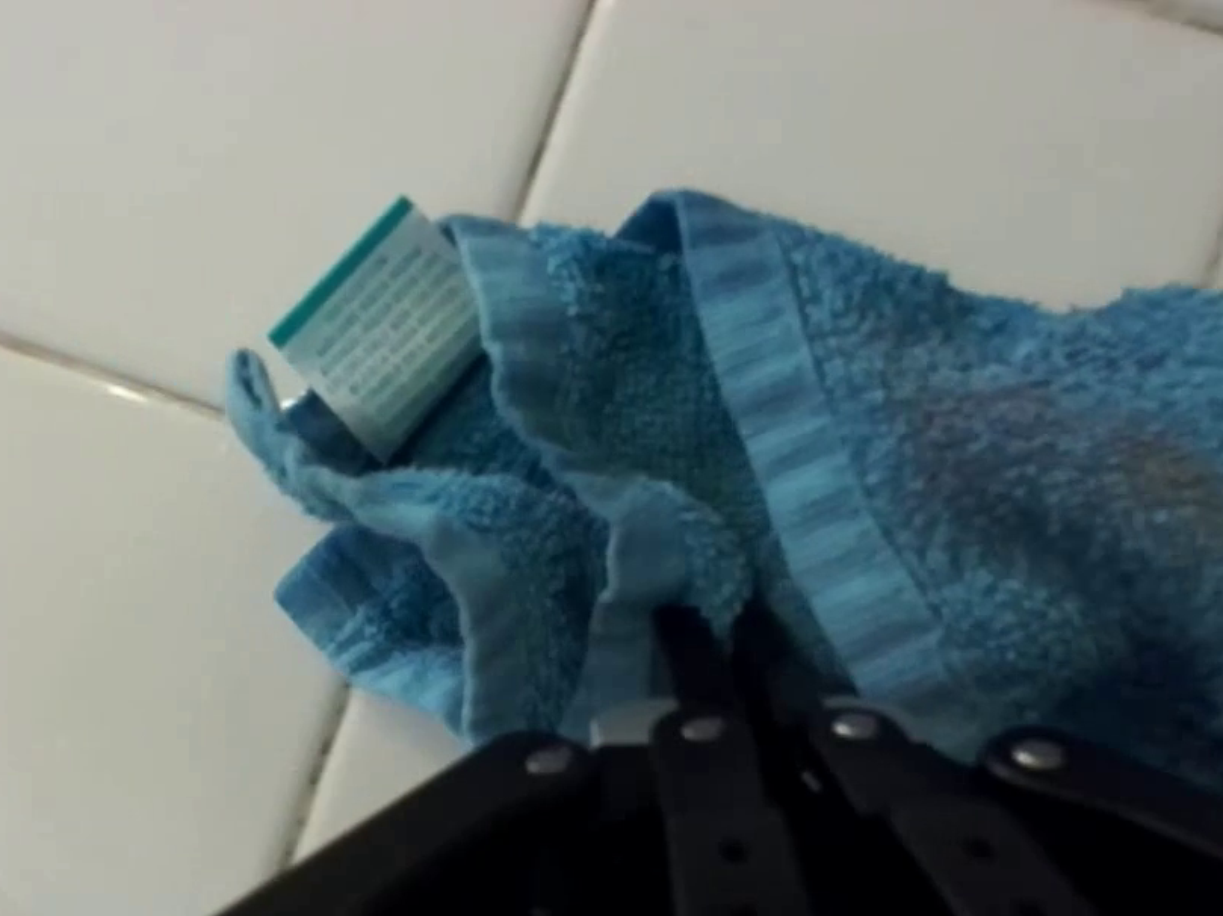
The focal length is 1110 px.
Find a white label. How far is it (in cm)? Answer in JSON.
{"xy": [389, 333], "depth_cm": 17.2}
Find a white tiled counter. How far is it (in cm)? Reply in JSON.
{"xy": [32, 632], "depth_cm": 19.8}
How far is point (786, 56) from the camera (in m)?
0.185
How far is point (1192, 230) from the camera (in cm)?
17.7
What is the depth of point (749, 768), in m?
0.119
